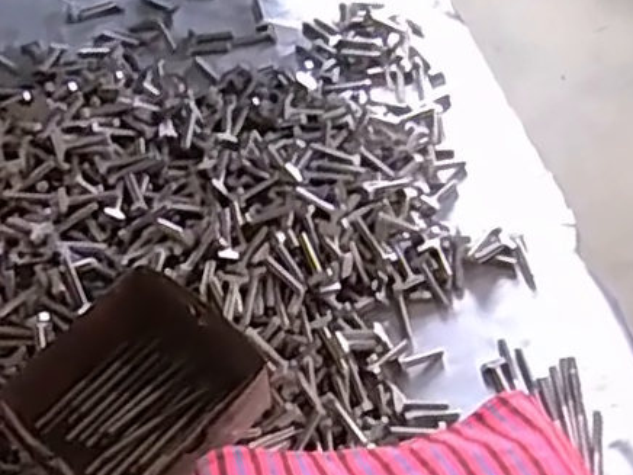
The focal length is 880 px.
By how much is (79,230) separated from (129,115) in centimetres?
14.3

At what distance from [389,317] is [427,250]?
0.081 meters

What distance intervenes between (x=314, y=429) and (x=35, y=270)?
0.280 metres

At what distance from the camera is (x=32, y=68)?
100.4cm

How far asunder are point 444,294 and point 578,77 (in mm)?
367

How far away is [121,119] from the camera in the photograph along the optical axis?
884mm

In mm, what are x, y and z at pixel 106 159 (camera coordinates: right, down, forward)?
(-200, -75, 852)

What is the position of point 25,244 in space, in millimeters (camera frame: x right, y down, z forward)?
(-257, 7, 791)

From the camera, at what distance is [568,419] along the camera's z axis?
0.796 meters

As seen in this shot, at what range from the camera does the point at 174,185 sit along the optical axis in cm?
84.5

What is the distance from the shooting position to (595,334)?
0.850m

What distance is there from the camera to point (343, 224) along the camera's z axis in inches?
33.31

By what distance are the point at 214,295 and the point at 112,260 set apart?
9.5 cm

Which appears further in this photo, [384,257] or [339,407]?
[384,257]

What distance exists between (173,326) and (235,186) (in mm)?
202

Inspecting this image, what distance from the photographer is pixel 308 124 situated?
931mm

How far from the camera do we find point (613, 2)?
111.1cm

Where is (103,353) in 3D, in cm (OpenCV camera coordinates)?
(-16.1, 8.8, 67.6)

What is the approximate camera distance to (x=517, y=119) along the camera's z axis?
1.007m

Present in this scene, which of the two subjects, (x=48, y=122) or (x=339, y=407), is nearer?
(x=339, y=407)
